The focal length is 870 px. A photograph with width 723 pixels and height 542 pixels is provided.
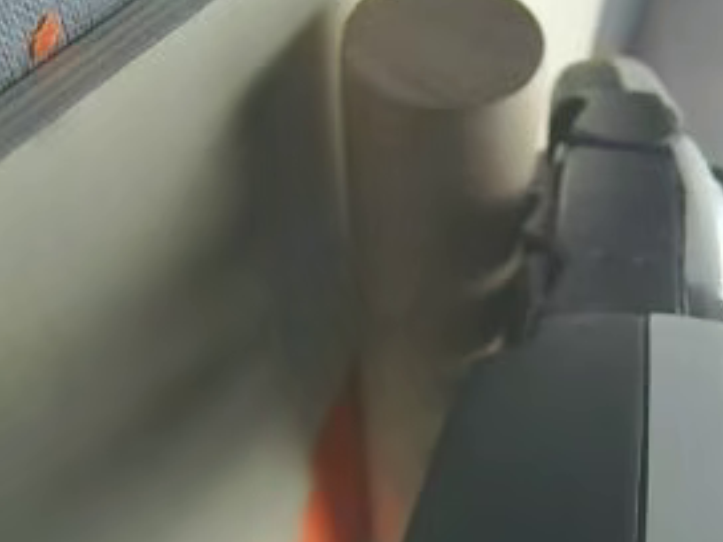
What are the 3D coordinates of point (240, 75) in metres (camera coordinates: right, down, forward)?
(-0.013, -0.022, 0.106)

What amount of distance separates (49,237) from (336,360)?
8.8 centimetres

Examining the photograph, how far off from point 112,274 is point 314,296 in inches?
2.10

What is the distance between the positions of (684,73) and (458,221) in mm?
261

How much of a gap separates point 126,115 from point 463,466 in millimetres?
50

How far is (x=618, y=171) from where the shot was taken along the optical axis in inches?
3.95

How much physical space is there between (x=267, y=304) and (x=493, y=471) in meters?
0.07

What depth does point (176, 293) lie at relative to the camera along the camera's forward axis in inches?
4.41

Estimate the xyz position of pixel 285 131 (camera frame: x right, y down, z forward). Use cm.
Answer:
(-1.0, -1.8, 12.0)

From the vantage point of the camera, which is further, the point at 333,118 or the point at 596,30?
the point at 596,30

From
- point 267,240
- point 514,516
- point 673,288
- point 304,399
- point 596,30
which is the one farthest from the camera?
point 596,30

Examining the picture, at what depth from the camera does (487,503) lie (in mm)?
63

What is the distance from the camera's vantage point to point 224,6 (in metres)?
0.10

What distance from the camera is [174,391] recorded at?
0.12 meters

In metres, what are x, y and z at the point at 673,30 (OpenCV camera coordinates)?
(0.116, -0.090, 0.322)

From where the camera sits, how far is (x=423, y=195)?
10.4 cm

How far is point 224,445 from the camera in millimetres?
141

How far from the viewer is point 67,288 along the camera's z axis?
0.308 feet

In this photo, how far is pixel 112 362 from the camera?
10.5 centimetres

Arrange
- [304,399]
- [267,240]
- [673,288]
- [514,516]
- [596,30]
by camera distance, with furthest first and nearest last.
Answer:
[596,30]
[304,399]
[267,240]
[673,288]
[514,516]

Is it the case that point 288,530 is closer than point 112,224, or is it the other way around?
point 112,224

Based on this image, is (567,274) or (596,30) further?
(596,30)

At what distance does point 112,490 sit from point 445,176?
0.196ft
